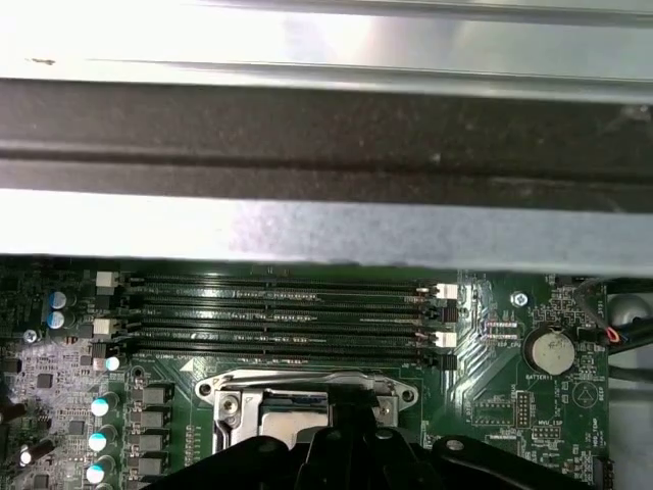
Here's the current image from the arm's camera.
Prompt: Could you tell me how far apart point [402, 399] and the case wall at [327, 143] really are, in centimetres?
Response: 16.9 cm or so.

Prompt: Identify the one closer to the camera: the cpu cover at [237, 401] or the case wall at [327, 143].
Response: Closer: the case wall

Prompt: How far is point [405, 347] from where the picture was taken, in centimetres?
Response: 18.6 cm.

